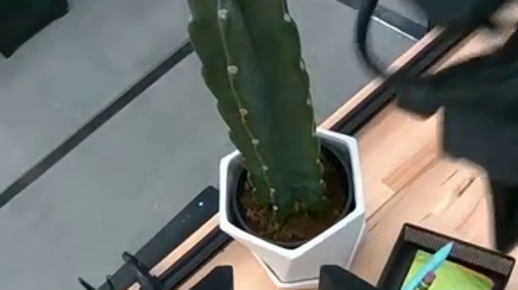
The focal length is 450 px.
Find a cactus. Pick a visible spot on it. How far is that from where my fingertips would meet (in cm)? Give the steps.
Where the fingertips would meet: at (279, 287), depth ≈ 11.0 cm
Cactus: at (256, 73), depth ≈ 27.8 cm
Forward = object depth - fingertip depth = 27.8 - 11.0 = 16.8 cm
Right of the fingertips ≈ 0.1 cm
Down from the fingertips ≈ -10.3 cm
Distance = √(forward² + right² + down²) = √(16.8² + 0.1² + (-10.3)²) = 19.7 cm
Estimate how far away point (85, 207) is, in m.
1.831
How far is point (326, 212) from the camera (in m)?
0.412
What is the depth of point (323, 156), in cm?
43.0
